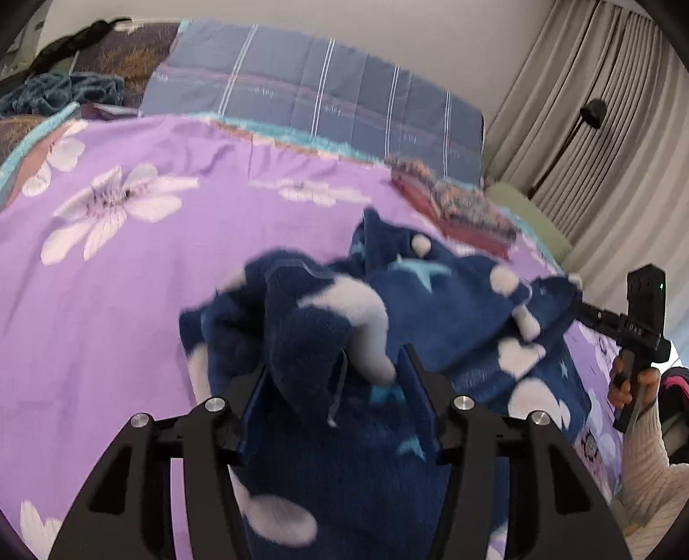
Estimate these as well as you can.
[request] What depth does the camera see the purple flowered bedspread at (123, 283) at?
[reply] roughly 18.1 centimeters
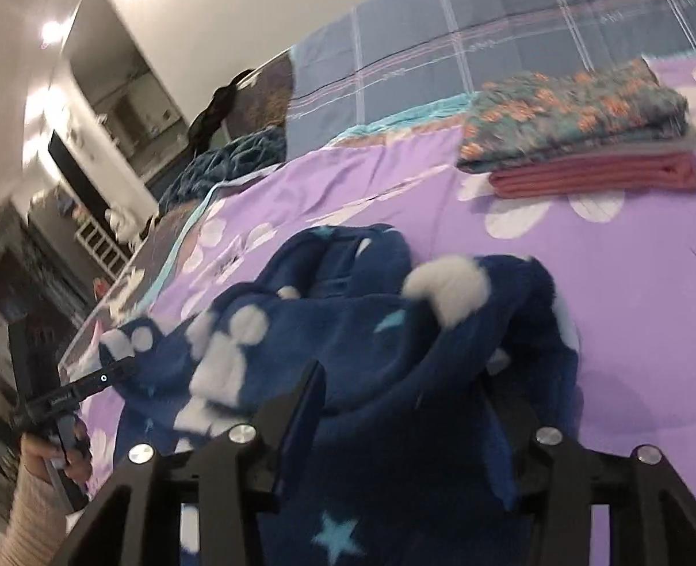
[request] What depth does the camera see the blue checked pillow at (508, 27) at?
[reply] roughly 64.4 centimeters
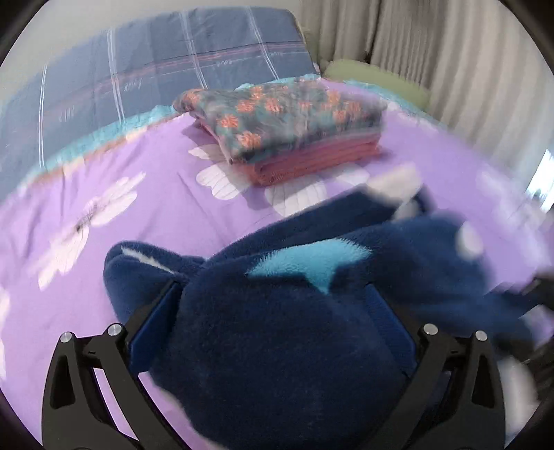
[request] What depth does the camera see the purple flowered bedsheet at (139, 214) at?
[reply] roughly 18.2 centimeters
